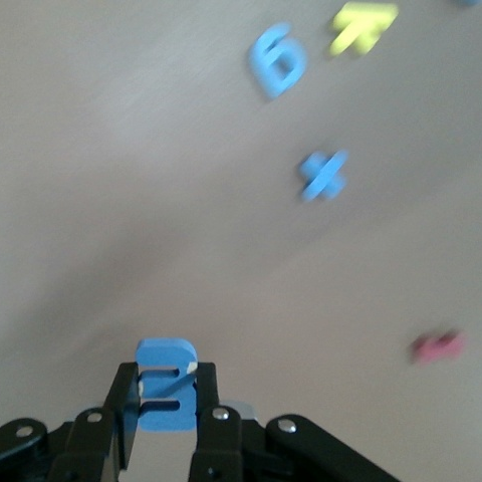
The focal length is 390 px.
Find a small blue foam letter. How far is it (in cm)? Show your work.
Pixel: (277, 57)
Opposite edges: (262, 34), (293, 85)
Apparent span = √((293 - 262)² + (85 - 34)²) = 60 px
Actual span ≈ 3.3 cm
Depth = focal length × actual span / apparent span = 390 × 3.3 / 60 = 21.4 cm
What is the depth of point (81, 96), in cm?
21.6
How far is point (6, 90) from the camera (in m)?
0.210
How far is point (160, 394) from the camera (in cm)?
14.8
